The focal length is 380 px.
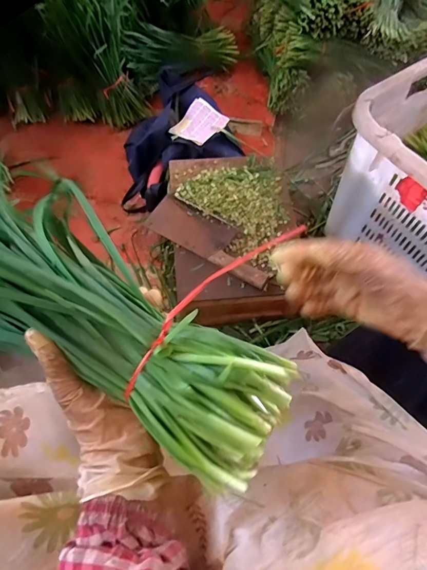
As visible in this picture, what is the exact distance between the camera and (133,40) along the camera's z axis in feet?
3.484

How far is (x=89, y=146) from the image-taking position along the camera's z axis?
42.85 inches

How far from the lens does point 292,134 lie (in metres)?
1.123

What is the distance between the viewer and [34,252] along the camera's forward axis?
29.6 centimetres

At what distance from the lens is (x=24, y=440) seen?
480mm

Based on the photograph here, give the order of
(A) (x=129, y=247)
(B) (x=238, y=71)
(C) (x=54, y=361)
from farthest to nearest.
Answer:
(B) (x=238, y=71) > (A) (x=129, y=247) > (C) (x=54, y=361)

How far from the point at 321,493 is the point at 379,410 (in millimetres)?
168

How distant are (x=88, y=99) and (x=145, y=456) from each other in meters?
1.074

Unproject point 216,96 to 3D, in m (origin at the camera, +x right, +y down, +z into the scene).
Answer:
(0.011, -0.595, 1.190)

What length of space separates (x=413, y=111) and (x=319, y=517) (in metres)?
0.794

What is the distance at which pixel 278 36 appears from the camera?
3.453 ft

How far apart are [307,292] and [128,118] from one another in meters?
0.924

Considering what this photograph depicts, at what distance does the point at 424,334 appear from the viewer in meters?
0.330

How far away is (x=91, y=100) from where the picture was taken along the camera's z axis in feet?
3.554

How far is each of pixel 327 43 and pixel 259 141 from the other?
0.290m

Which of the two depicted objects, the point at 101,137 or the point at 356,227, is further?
the point at 101,137

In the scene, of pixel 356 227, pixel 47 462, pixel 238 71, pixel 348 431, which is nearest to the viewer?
pixel 348 431

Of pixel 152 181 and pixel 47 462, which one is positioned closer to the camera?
pixel 47 462

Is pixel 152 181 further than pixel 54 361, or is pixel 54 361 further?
pixel 152 181

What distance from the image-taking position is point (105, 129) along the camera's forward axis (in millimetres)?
1117

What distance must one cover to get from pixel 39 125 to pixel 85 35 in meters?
0.338

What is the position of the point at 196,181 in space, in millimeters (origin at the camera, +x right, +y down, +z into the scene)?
(-39, -232, 846)

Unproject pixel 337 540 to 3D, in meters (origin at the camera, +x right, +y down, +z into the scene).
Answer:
(0.085, 0.176, 0.259)
